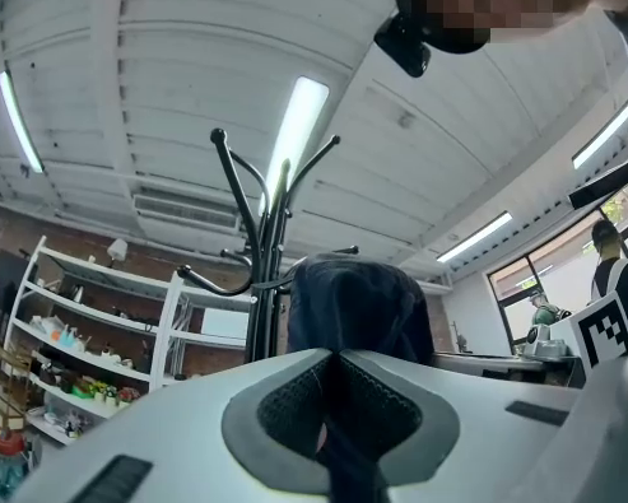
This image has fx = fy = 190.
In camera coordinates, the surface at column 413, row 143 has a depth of 4.8 ft.
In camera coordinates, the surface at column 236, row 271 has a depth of 8.5 ft.
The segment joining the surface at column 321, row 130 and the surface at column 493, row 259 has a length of 12.7 ft.
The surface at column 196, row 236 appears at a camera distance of 7.1 ft.
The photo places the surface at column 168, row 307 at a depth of 5.0 ft.
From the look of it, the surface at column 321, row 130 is 4.6 ft from the camera.
